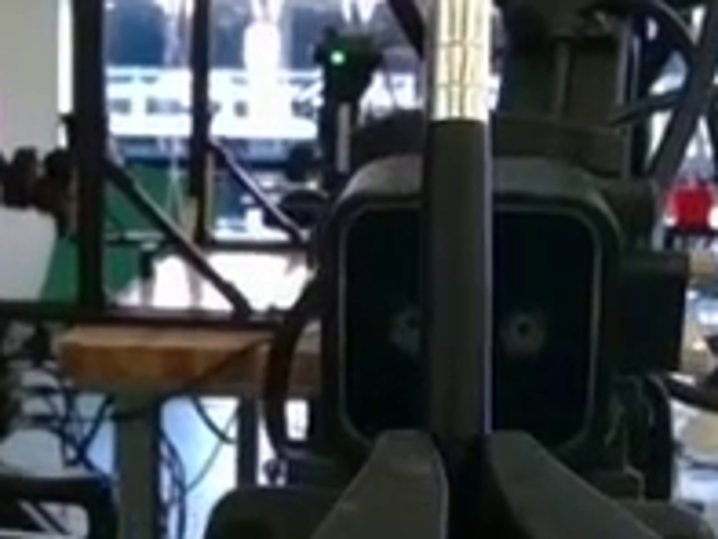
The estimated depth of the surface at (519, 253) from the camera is 19.5 cm.
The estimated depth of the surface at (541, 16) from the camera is 37.6 cm.
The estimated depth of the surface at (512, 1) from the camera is 38.0 cm.
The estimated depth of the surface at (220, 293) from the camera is 179.7 cm.
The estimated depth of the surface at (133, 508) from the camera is 161.6 cm.
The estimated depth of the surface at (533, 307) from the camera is 19.7 cm.
